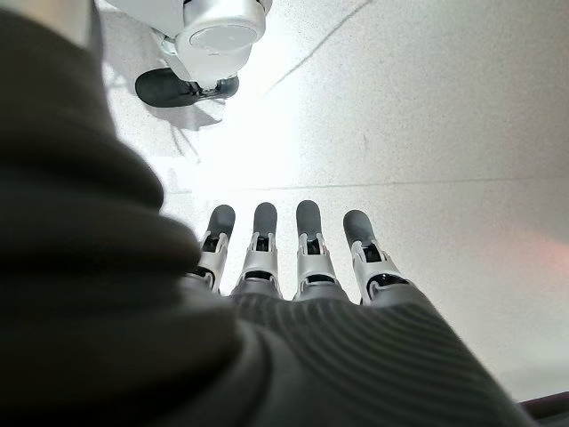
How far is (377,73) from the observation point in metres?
0.546

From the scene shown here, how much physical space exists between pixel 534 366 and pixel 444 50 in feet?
3.833

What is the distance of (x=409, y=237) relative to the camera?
0.678m

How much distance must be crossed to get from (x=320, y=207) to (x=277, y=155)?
0.520ft

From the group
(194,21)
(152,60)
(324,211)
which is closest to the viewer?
(194,21)

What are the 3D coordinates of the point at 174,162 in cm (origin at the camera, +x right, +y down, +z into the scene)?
(-16.6, -10.2, 49.6)

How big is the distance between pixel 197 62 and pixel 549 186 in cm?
95.9

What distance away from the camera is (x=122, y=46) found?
425 millimetres

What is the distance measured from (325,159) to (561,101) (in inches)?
24.44

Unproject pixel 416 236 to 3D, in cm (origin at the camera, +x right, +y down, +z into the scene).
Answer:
(39.6, 5.1, 68.0)

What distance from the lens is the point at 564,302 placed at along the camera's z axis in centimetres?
87.2

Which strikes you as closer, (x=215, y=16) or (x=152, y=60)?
(x=215, y=16)

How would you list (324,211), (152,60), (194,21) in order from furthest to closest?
(324,211) → (152,60) → (194,21)

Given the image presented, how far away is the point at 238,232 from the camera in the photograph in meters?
0.572

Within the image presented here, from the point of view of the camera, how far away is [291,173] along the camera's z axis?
0.569 meters

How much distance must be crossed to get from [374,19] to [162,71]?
0.421 m

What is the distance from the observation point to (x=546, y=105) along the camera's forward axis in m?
0.620

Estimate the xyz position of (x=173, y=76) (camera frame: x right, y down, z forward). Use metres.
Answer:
(-0.150, -0.235, 0.444)

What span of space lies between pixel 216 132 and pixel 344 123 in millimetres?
273

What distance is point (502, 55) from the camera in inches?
22.26

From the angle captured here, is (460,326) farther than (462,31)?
Yes

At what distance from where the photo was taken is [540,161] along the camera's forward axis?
2.203 feet

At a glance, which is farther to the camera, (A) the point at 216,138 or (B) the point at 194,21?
(A) the point at 216,138
